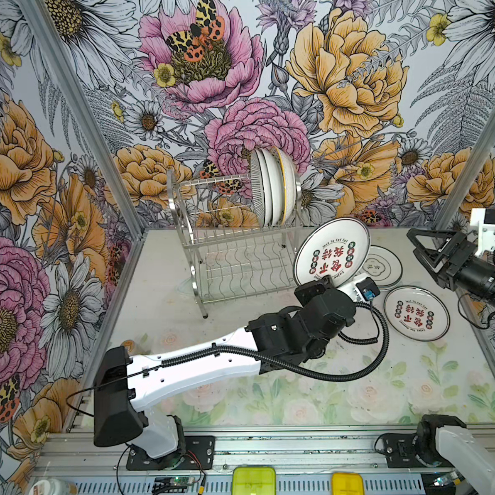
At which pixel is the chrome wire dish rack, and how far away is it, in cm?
(209, 186), 112.6 cm
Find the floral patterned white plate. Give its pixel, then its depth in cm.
(411, 309), 100.8 cm
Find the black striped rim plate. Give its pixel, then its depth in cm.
(259, 174), 72.3 cm
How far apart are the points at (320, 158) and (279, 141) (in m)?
0.15
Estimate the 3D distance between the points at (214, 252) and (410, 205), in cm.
75.8
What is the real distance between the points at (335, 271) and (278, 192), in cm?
23.2
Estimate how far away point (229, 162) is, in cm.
105.1
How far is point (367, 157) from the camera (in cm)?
104.3
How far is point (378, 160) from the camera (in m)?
1.05
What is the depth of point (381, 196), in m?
1.17
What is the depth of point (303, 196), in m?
1.16
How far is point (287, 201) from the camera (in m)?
0.75
